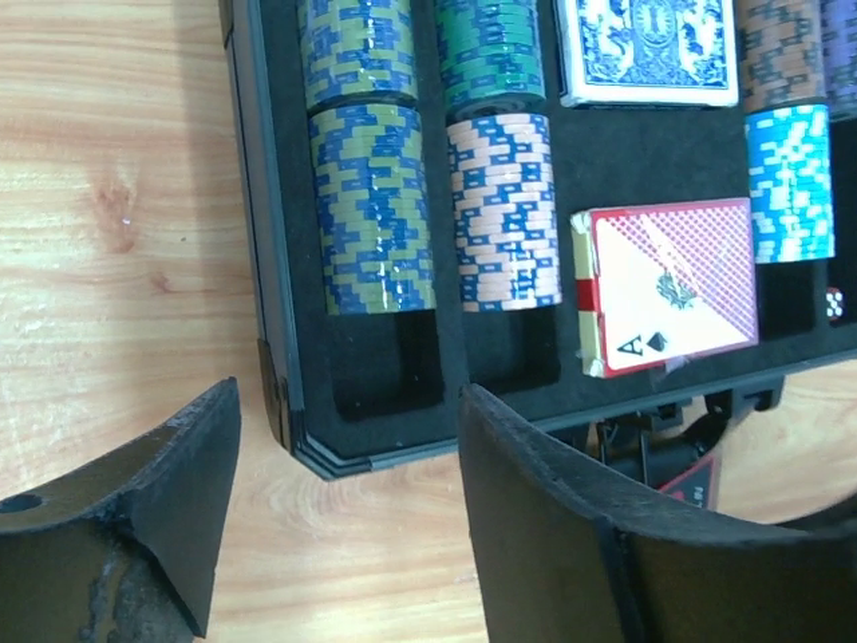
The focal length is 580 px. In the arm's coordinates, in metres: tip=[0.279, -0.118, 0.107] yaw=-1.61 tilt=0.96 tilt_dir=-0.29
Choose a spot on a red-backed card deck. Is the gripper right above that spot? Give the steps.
Red-backed card deck: pixel (662, 255)
Going straight down, the gripper lands at: (302, 382)
Gap right in the picture ≈ 0.147 m
Gap up in the picture ≈ 0.050 m
Picture right, in the arm's axes = (cos(yaw), sin(yaw)) = (cos(-1.61), sin(-1.61)) = (-0.039, -0.999)
Picture up, in the arm's axes = (-sin(yaw), cos(yaw)) = (0.999, -0.039)
Move = gap right × picture right + gap up × picture up = 0.147 × (-0.039, -0.999) + 0.050 × (0.999, -0.039) = (0.044, -0.149) m
Target = tip + move = (0.279, -0.118) + (0.044, -0.149) = (0.323, -0.267) m
Length of the move = √(0.044² + (-0.149)²) = 0.155 m
Lined up (within 0.02 m)? 0.155 ≥ 0.02, so no
